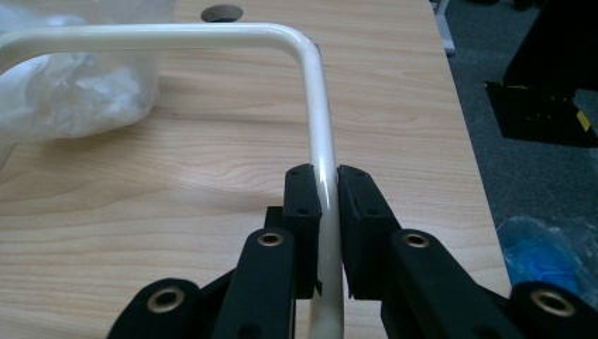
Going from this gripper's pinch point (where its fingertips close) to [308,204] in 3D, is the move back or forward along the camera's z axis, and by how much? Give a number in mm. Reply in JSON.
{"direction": "back", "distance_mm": 33}

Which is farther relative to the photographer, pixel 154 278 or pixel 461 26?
pixel 461 26

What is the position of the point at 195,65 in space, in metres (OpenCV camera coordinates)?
(-0.100, -0.101, 0.298)

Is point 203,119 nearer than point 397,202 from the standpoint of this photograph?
No

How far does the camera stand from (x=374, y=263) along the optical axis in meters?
0.07

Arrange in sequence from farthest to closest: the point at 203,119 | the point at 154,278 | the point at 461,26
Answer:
1. the point at 461,26
2. the point at 203,119
3. the point at 154,278

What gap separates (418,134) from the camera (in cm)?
24.5

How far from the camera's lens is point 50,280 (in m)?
0.17

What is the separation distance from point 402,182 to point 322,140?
128mm

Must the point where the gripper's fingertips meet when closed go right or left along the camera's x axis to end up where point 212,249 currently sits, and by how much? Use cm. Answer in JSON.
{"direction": "left", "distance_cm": 6.1}

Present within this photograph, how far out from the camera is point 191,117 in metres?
0.26

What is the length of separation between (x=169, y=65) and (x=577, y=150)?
4.627 feet

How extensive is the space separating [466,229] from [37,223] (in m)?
0.28

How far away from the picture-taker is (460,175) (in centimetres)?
22.1

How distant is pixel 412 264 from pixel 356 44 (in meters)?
0.30

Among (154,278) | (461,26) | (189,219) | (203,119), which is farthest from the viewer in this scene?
(461,26)

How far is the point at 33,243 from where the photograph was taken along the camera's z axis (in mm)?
187

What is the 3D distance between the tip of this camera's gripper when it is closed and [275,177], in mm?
109

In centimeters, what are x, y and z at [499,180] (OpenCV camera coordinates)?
(68.4, 3.6, 103.3)

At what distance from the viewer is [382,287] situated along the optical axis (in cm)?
7.5

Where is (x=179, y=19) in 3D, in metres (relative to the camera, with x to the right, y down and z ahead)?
(-0.138, -0.175, 0.354)

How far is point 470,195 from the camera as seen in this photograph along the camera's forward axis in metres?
0.21

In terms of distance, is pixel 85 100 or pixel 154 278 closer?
pixel 154 278

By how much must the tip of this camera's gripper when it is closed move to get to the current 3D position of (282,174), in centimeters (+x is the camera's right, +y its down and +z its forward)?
(-2.0, -0.3, 10.8)

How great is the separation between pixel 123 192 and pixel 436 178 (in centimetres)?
22.0

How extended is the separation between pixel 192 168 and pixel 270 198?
0.206ft

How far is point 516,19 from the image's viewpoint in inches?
66.97
